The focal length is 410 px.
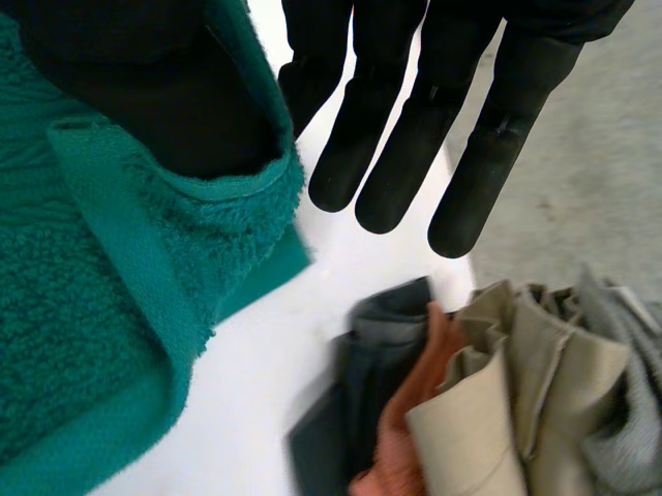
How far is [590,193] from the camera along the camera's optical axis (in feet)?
1.60

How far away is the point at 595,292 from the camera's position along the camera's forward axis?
22.0 centimetres

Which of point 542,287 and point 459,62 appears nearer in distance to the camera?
point 459,62

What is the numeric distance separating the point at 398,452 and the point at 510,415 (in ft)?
0.16

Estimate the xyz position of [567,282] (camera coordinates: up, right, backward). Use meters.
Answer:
(-0.049, 0.310, -0.523)

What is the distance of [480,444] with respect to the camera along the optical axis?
0.497 ft

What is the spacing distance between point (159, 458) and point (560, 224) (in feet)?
1.70

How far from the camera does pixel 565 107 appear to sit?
0.48 meters

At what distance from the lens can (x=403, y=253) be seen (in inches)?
14.69

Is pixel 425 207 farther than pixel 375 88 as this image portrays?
Yes

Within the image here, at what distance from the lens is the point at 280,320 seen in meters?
0.22

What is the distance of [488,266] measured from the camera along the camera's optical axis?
569mm

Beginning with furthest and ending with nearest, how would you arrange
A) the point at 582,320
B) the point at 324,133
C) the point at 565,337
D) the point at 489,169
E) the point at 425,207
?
the point at 425,207 → the point at 324,133 → the point at 582,320 → the point at 565,337 → the point at 489,169

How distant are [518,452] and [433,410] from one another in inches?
1.73

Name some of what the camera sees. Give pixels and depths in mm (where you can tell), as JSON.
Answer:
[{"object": "towel", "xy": [73, 341]}, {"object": "clothes", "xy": [497, 413], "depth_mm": 160}]

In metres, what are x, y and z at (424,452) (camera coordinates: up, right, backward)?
(-0.079, 0.037, -0.155)

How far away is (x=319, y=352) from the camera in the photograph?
0.797ft

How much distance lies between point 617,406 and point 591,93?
17.39 inches
